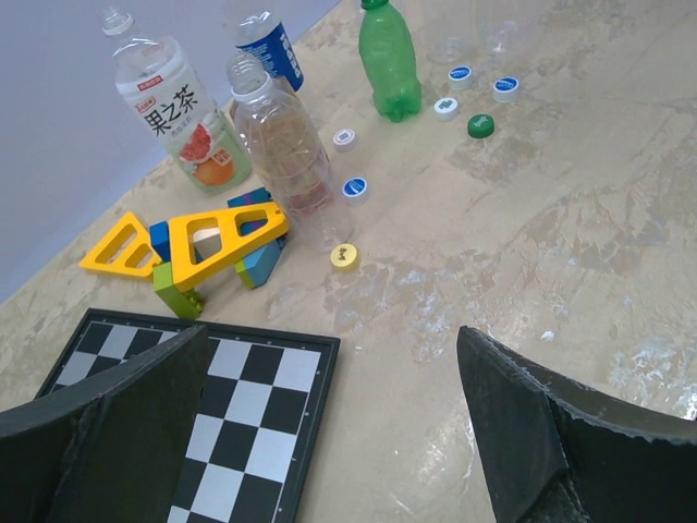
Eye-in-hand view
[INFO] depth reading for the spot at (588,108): 47.1 centimetres.
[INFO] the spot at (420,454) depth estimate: 32.6 centimetres.
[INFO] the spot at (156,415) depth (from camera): 10.7 centimetres.
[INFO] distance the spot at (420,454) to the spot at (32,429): 30.3 centimetres.
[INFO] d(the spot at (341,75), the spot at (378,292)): 38.9 centimetres.
